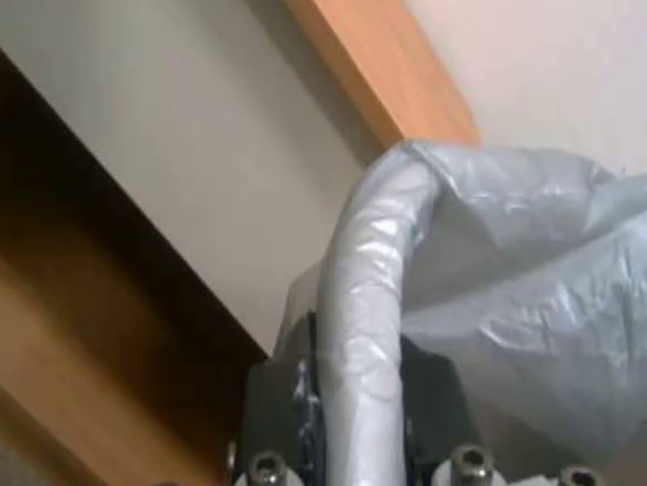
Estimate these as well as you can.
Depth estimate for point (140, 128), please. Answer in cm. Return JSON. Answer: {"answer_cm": 34.6}
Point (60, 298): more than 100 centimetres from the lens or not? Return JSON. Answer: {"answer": false}
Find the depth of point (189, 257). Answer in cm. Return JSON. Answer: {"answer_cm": 38.0}
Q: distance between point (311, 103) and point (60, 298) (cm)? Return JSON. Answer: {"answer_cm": 35.4}
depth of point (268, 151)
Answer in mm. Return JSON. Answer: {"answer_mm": 342}
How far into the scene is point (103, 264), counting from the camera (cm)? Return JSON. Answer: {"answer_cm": 60.3}
